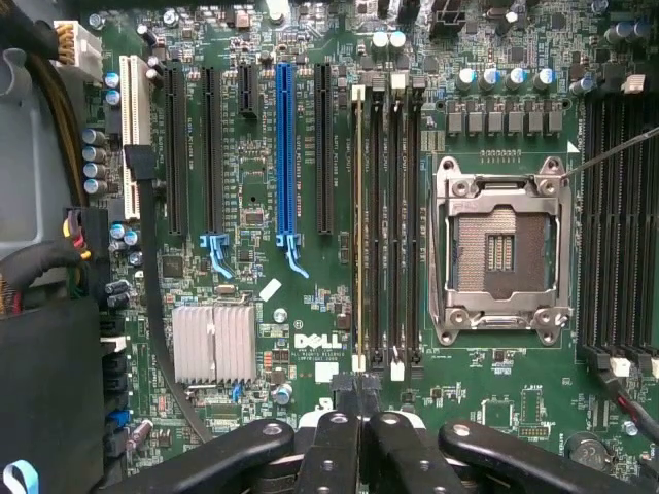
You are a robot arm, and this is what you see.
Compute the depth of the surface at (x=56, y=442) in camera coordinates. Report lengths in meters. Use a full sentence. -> The surface at (x=56, y=442) is at a depth of 0.177 m.
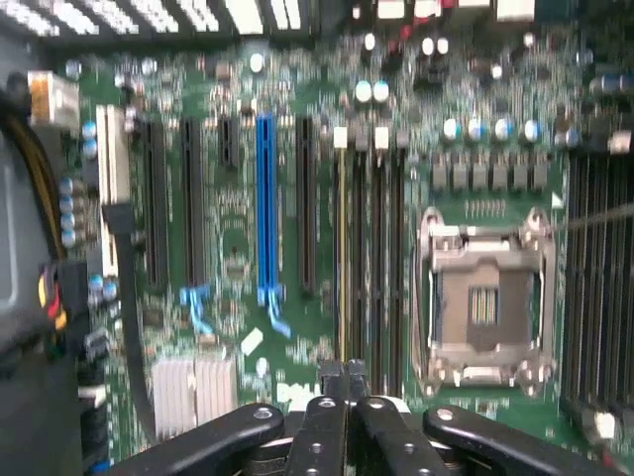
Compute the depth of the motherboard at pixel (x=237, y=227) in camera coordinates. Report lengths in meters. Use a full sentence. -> The motherboard at pixel (x=237, y=227) is at a depth of 0.214 m.
